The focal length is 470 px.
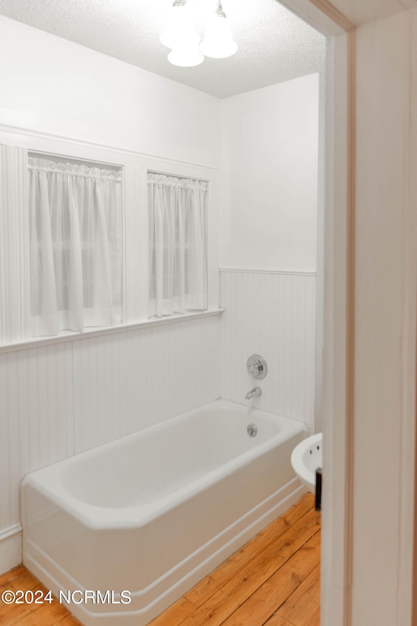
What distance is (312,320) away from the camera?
2971mm

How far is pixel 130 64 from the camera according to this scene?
2668 millimetres

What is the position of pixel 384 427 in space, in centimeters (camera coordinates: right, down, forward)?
(26, 17, 69)

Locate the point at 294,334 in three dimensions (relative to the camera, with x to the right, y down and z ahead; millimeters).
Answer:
(561, 141, 3072)

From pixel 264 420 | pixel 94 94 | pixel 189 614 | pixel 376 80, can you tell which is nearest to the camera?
pixel 376 80

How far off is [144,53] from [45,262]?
1.25m

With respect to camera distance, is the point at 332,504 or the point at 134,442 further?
the point at 134,442

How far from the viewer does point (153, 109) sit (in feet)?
9.25

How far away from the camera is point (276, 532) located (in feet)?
8.56

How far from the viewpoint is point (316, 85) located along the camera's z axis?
2838 millimetres

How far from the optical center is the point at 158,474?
113 inches

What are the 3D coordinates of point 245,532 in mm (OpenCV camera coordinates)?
(196, 1170, 2500)

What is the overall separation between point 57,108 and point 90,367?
135cm

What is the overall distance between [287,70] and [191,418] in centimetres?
226

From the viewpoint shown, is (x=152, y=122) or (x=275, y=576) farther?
(x=152, y=122)

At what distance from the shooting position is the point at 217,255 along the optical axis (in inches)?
133

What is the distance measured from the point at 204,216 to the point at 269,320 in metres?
0.85

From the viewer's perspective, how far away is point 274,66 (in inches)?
106

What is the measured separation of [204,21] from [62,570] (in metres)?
2.62

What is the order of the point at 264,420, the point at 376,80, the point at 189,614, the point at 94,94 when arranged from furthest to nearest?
the point at 264,420 > the point at 94,94 > the point at 189,614 > the point at 376,80

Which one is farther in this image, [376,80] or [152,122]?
[152,122]

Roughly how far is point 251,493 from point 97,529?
96 centimetres

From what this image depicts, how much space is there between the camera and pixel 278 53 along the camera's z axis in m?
2.54
